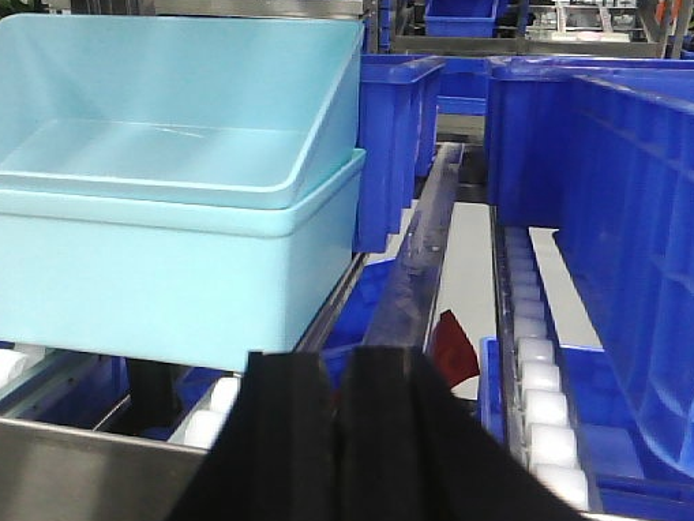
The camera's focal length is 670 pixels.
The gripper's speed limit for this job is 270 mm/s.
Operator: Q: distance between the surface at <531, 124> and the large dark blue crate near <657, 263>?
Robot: 38.3 cm.
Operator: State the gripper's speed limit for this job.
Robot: The gripper's speed limit for this job is 270 mm/s.
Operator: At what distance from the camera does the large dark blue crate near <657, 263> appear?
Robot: 35.7 cm.
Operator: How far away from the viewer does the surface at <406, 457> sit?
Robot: 9.1 cm.
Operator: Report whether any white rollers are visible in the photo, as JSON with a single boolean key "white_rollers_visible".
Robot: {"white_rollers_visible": true}
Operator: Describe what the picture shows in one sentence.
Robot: Light aqua and dark blue plastic bins sit on a metal rack fitted with rows of white rollers, with the dark gripper in the foreground.
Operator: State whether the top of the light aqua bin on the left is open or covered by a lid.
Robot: The top of the light aqua bin is open.
